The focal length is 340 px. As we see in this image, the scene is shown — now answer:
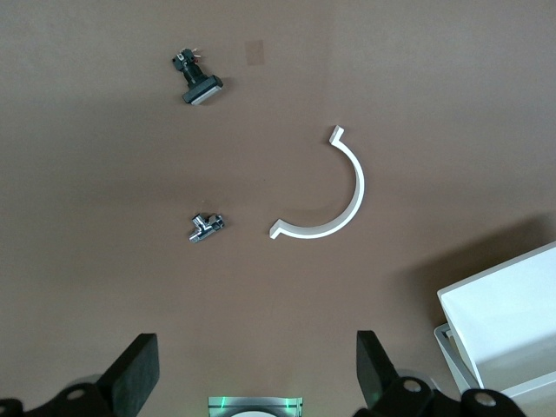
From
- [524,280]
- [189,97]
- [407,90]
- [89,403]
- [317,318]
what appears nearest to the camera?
[89,403]

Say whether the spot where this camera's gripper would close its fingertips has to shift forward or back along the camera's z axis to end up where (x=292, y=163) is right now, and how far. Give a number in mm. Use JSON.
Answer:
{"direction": "forward", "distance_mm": 331}

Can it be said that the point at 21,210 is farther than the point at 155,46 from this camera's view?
Yes

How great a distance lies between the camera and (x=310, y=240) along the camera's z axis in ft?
1.790

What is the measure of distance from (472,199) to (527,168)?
9.0cm

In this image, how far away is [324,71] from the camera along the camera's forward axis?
449mm

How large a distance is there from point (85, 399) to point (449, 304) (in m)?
0.511

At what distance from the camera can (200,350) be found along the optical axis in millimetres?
630

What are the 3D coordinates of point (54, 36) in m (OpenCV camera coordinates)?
(-0.287, -0.224, 0.424)

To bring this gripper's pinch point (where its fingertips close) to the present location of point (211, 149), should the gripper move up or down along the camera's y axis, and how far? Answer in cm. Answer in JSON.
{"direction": "up", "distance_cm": 15.2}

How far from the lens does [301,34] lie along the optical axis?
0.430 m

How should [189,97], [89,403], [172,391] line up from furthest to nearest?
1. [172,391]
2. [189,97]
3. [89,403]

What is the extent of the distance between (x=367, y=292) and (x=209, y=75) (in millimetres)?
430

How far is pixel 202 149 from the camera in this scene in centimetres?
48.5

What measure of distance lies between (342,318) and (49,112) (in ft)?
1.844

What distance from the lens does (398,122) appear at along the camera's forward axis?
477 mm

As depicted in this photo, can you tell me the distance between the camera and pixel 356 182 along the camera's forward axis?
0.503 meters

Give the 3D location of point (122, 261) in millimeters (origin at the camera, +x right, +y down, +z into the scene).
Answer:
(-262, 82, 552)

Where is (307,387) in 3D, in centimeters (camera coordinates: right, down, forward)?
(5.5, 35.4, 67.4)

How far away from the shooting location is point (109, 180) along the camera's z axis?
499 millimetres

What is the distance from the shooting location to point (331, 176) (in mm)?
505

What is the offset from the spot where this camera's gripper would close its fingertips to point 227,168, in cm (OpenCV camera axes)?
(-6.9, -12.6, 33.3)

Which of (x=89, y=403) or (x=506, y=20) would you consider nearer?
(x=89, y=403)

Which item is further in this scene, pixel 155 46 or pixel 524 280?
pixel 524 280

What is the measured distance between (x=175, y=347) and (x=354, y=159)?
1.539 feet

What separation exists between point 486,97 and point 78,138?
576mm

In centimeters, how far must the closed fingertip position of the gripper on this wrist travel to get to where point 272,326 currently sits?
47.0
